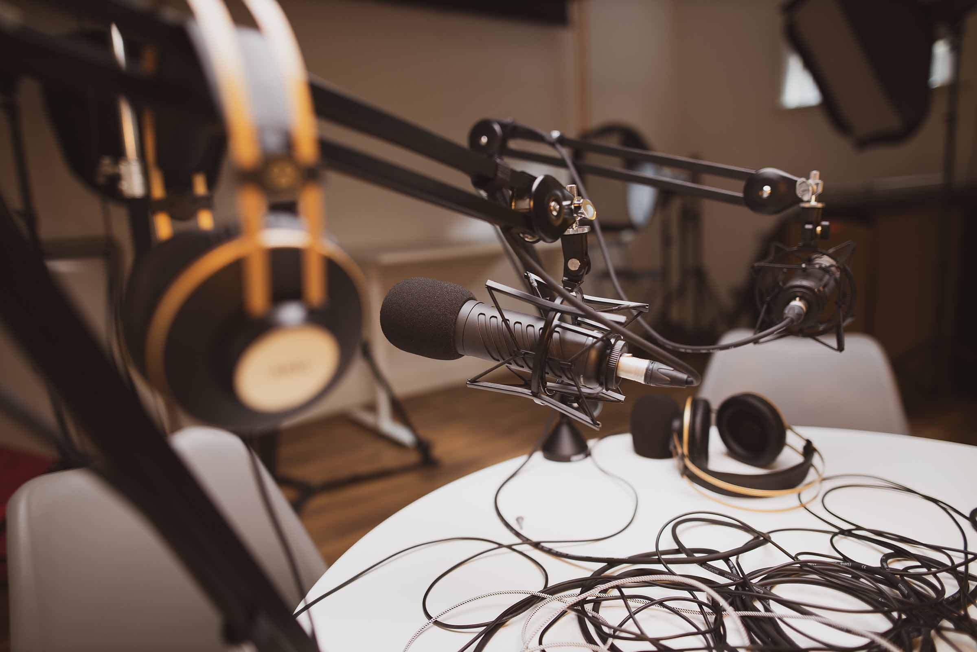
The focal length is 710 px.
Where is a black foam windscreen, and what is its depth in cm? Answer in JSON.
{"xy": [424, 317], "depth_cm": 52.7}
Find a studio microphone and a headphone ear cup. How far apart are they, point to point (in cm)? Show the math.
Studio microphone: pixel (491, 339), depth ≈ 50.3 cm
Headphone ear cup: pixel (239, 343), depth ≈ 34.6 cm
Difference across the image ≈ 12.3 cm
Depth difference = 50.3 − 34.6 = 15.7 cm
Total distance = √(difference across the image² + depth difference²) = √(12.3² + 15.7²) = 19.9 cm
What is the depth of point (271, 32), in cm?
33.5
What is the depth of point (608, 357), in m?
0.471
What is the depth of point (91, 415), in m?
0.373
